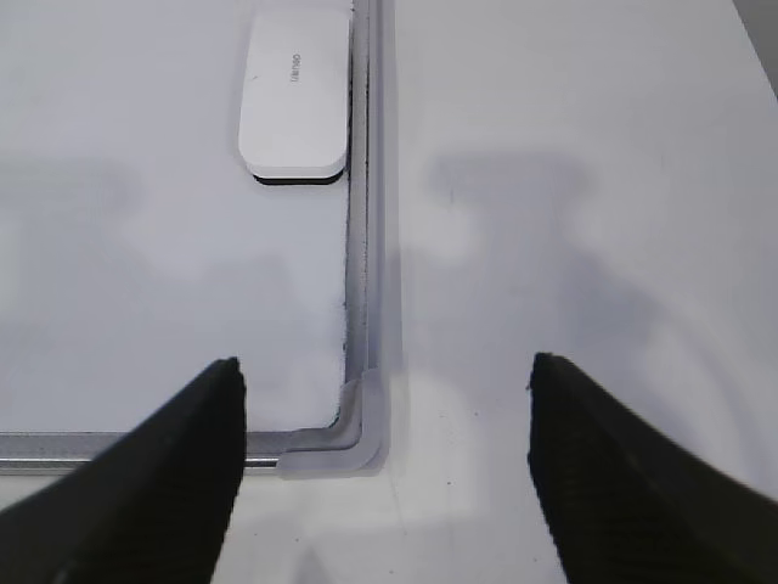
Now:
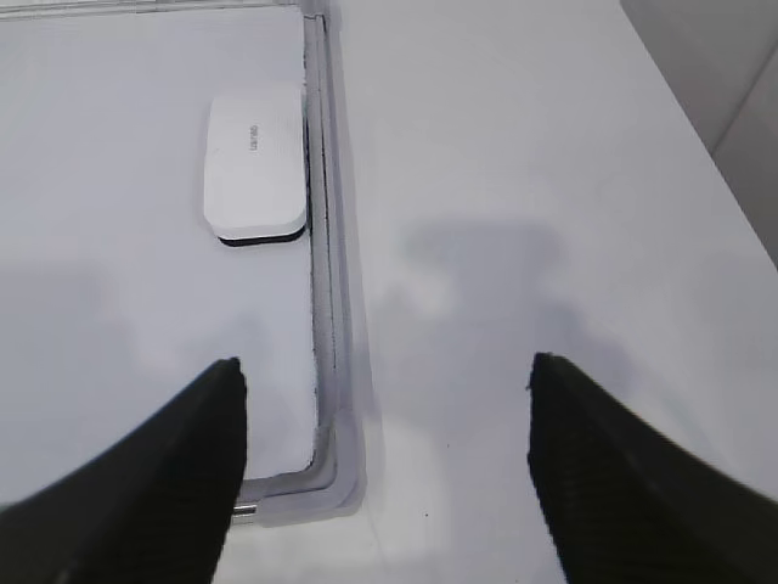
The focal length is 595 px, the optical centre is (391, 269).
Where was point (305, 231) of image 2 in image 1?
[343, 175]
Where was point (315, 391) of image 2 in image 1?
[343, 346]
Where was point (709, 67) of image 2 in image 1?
out of view
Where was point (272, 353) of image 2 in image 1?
[302, 302]
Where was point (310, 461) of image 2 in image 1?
[335, 418]
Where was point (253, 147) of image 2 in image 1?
[294, 79]
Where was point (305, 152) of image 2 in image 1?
[348, 88]
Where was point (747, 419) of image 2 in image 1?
out of view
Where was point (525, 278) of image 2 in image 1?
[574, 243]
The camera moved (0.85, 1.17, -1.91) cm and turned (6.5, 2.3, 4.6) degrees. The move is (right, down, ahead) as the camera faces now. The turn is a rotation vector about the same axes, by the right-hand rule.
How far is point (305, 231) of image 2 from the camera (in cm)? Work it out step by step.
Match in image 1: (343, 175)
Lens distortion: small
Corrected for the turn = (343, 175) rotated by (-6.5, -2.3, -4.6) degrees = (315, 248)
Parallax in y = 248 - 231 = 17 px
Pixels from centre = 248 - 269 = -21 px
Depth = (focal length * move down - pixels from centre * move ahead) / parallax = (595 * 1.17 - (-21) * (-1.91)) / 17 = (696.15 - 40.11) / 17 = 656.04 / 17 = 38.6 cm
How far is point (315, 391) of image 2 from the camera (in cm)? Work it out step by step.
Match in image 1: (343, 346)
Lens distortion: small
Corrected for the turn = (343, 346) rotated by (-6.5, -2.3, -4.6) degrees = (327, 421)
Parallax in y = 421 - 391 = 30 px
Pixels from centre = 421 - 269 = 152 px
Depth = (focal length * move down - pixels from centre * move ahead) / parallax = (595 * 1.17 - 152 * (-1.91)) / 30 = (696.15 - (-290.32)) / 30 = 986.47 / 30 = 32.9 cm
